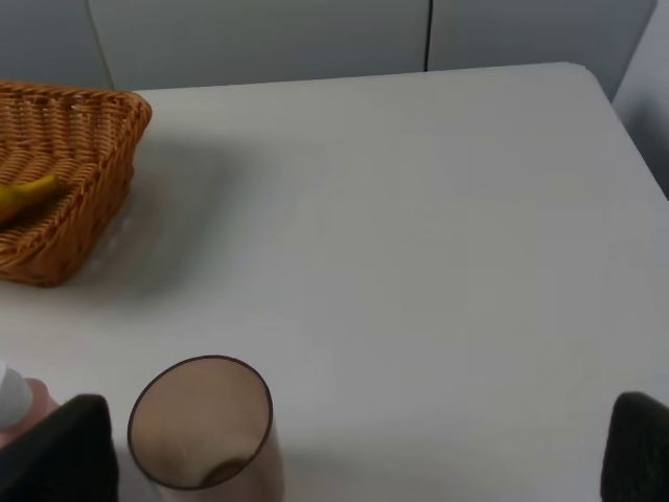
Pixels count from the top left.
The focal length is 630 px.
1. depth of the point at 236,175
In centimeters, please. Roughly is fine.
56 cm.
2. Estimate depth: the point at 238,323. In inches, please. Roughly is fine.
18 in.
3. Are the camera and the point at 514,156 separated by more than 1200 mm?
No.
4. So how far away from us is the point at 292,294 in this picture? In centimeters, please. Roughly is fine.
46 cm.
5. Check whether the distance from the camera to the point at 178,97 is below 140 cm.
Yes.
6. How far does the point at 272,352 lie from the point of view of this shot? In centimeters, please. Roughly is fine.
43 cm.
